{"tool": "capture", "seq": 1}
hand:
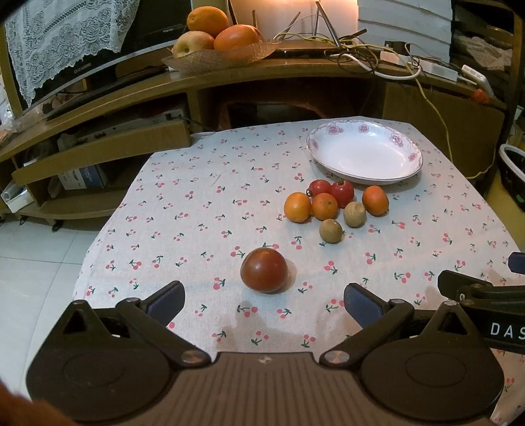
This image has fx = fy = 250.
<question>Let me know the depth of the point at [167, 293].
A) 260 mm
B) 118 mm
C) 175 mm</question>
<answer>B</answer>
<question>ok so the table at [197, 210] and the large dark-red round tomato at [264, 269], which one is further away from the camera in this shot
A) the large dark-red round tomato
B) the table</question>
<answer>B</answer>
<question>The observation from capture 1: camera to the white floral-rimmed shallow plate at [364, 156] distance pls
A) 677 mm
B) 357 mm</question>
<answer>B</answer>
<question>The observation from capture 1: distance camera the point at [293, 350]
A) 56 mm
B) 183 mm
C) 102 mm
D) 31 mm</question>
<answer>B</answer>
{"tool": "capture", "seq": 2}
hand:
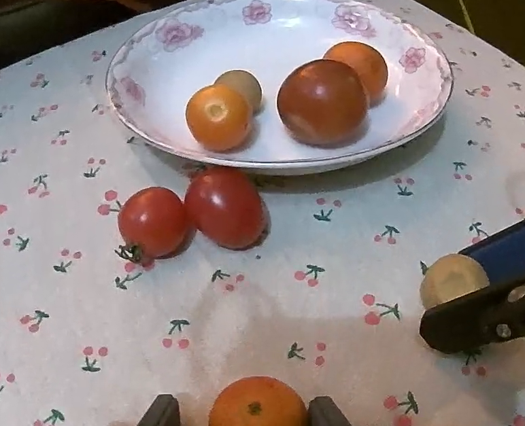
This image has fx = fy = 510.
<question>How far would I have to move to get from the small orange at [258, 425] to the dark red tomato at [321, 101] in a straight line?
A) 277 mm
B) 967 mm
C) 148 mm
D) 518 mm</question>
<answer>C</answer>
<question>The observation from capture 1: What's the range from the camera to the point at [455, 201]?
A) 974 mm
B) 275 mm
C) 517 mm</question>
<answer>B</answer>
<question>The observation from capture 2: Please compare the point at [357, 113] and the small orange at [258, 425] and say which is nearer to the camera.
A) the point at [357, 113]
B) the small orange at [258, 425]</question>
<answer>B</answer>
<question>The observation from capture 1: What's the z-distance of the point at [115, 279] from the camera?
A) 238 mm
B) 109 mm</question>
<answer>A</answer>
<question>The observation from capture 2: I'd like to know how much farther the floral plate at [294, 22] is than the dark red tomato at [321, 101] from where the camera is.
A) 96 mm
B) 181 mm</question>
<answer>A</answer>
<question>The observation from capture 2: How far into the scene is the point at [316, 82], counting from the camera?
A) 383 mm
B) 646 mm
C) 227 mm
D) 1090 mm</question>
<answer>C</answer>
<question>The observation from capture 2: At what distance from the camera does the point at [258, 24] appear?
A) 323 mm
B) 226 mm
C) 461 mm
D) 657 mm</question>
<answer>A</answer>
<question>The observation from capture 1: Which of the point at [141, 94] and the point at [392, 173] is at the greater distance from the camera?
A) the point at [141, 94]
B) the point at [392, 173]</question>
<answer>A</answer>
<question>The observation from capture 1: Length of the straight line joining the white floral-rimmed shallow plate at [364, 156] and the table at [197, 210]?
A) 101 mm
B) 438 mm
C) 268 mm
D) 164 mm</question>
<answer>C</answer>
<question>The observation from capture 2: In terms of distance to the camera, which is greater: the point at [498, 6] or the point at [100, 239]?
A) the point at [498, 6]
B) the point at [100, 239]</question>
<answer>A</answer>
